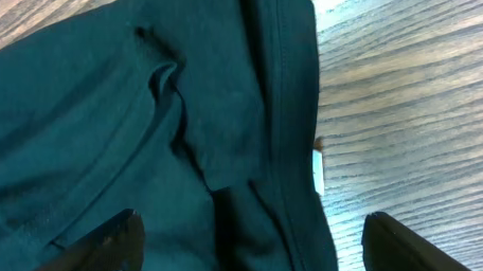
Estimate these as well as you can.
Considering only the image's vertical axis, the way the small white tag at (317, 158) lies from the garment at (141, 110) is down.
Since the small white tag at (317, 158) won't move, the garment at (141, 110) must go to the right in the image to meet it.
